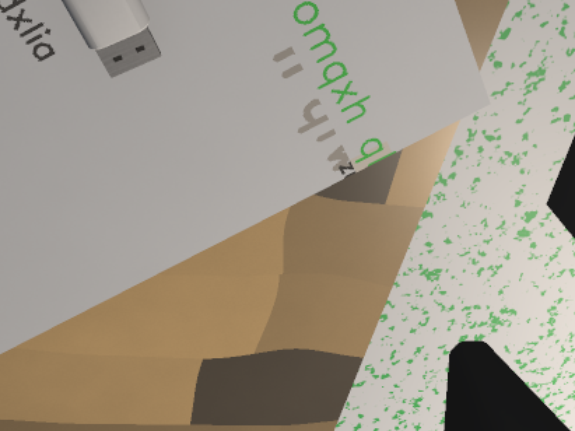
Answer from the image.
> Could you estimate how far the plug at (101, 0) is from the camera? [inches]
7.3 inches
> Distance of the book at (28, 119) from the lens? [inches]
8.2 inches
> Looking at this photo, what's the depth of the point at (321, 46)? [inches]
8.5 inches
> Identify whichever of the point at (135, 91) and the point at (216, 353) lies farther from the camera.
the point at (216, 353)
> From the camera's viewpoint, is the point at (116, 95) closer in than the point at (220, 279)?
yes
> Let me know the depth of the point at (119, 109). [inches]
8.4 inches
> Give an estimate of the distance between the book at (28, 119) and the plug at (101, 0). [inches]
1.7 inches
> What depth would a depth sensor at the camera report for the point at (432, 163)? [inches]
10.9 inches
